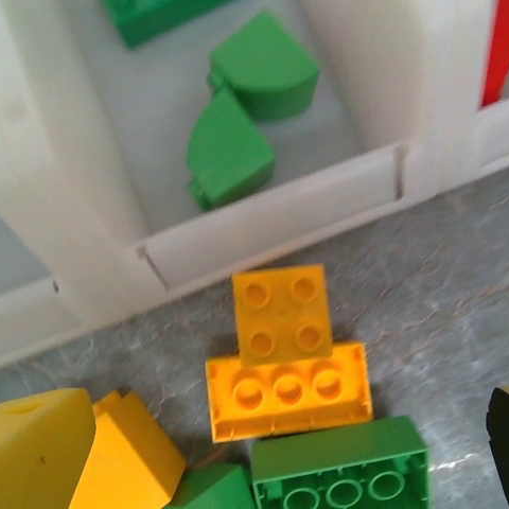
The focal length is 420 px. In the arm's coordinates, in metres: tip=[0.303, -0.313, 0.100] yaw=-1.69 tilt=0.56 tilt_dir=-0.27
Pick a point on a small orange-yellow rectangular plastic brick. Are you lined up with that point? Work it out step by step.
Small orange-yellow rectangular plastic brick: pixel (308, 395)
Going straight down, the gripper lands at: (272, 372)
Gap right in the picture ≈ 0.016 m
Gap up in the picture ≈ -0.013 m
Picture right, in the arm's axes = (cos(yaw), sin(yaw)) = (cos(-1.69), sin(-1.69)) = (-0.119, -0.993)
Picture up, in the arm's axes = (-sin(yaw), cos(yaw)) = (0.993, -0.119)
Move = gap right × picture right + gap up × picture up = 0.016 × (-0.119, -0.993) + (-0.013) × (0.993, -0.119) = (-0.015, -0.014) m
Target = tip + move = (0.303, -0.313) + (-0.015, -0.014) = (0.288, -0.327) m
Length of the move = √((-0.015)² + (-0.014)²) = 0.021 m
Lined up (within 0.02 m)? 0.021 ≥ 0.02, so no
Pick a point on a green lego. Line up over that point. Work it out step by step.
Green lego: pixel (369, 466)
Going straight down, the gripper lands at: (272, 372)
Gap right in the picture ≈ 0.037 m
Gap up in the picture ≈ -0.038 m
Picture right, in the arm's axes = (cos(yaw), sin(yaw)) = (cos(-1.69), sin(-1.69)) = (-0.119, -0.993)
Picture up, in the arm's axes = (-sin(yaw), cos(yaw)) = (0.993, -0.119)
Move = gap right × picture right + gap up × picture up = 0.037 × (-0.119, -0.993) + (-0.038) × (0.993, -0.119) = (-0.042, -0.032) m
Target = tip + move = (0.303, -0.313) + (-0.042, -0.032) = (0.261, -0.345) m
Length of the move = √((-0.042)² + (-0.032)²) = 0.053 m
Lined up already (within 0.02 m)? 0.053 ≥ 0.02, so no
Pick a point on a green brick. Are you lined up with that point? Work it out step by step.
Green brick: pixel (215, 487)
Going straight down, the gripper lands at: (272, 372)
Gap right in the picture ≈ -0.020 m
Gap up in the picture ≈ -0.043 m
Picture right, in the arm's axes = (cos(yaw), sin(yaw)) = (cos(-1.69), sin(-1.69)) = (-0.119, -0.993)
Picture up, in the arm's axes = (-sin(yaw), cos(yaw)) = (0.993, -0.119)
Move = gap right × picture right + gap up × picture up = -0.020 × (-0.119, -0.993) + (-0.043) × (0.993, -0.119) = (-0.040, 0.025) m
Target = tip + move = (0.303, -0.313) + (-0.040, 0.025) = (0.263, -0.288) m
Length of the move = √((-0.040)² + 0.025²) = 0.047 m
Lined up (within 0.02 m)? 0.047 ≥ 0.02, so no
